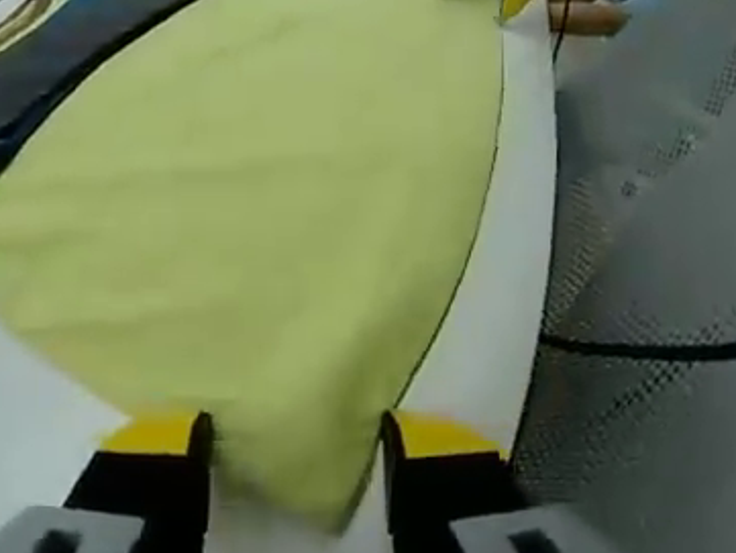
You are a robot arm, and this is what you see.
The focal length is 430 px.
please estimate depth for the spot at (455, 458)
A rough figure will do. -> 4 inches
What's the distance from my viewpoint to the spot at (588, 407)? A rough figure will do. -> 5 inches
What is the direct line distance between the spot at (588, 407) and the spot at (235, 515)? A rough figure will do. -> 5 inches
